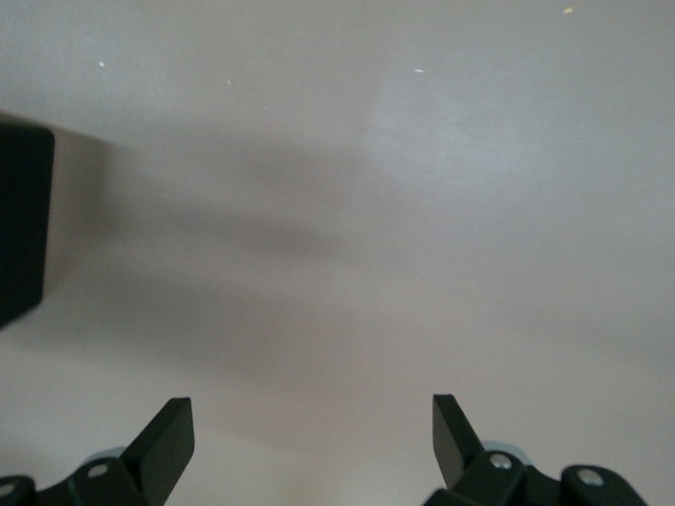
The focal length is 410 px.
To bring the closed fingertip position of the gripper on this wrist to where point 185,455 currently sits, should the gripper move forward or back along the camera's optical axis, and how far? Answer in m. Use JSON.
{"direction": "back", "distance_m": 0.021}

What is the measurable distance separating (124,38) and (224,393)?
0.428m

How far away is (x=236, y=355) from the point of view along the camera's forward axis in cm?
51.2

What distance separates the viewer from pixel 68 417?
1.813 feet

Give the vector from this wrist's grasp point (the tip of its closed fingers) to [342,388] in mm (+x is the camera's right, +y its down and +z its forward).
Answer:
(13, 109, 350)

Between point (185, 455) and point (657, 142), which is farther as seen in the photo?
point (657, 142)

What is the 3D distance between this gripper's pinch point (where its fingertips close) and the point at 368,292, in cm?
32.0

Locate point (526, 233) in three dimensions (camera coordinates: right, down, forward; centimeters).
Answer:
(20.7, -2.3, 45.1)

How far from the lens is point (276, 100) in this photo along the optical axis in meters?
0.433

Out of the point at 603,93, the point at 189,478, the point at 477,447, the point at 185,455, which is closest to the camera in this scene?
the point at 477,447

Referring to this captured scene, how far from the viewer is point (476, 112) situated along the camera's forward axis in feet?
1.389

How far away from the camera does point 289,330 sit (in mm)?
499

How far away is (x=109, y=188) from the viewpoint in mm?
470

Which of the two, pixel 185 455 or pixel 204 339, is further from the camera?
pixel 204 339

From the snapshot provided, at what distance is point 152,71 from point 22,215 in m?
0.214

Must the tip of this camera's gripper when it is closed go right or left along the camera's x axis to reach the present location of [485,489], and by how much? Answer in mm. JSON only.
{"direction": "right", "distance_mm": 44}

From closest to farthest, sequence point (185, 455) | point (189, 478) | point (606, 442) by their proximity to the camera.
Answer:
point (185, 455) < point (606, 442) < point (189, 478)

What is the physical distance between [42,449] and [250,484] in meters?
0.297

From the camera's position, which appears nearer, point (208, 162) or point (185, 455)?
point (185, 455)

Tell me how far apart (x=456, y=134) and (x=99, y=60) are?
1.280 feet

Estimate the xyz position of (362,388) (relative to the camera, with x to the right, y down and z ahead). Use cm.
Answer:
(2.8, 16.8, 51.2)

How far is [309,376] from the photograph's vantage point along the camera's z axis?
0.513 m

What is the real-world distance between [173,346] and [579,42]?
56.7cm

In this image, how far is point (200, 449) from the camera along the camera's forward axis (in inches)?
21.64

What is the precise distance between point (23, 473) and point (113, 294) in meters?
0.320

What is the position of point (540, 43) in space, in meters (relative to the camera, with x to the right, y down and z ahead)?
(0.200, -0.211, 0.403)

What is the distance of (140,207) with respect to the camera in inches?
18.60
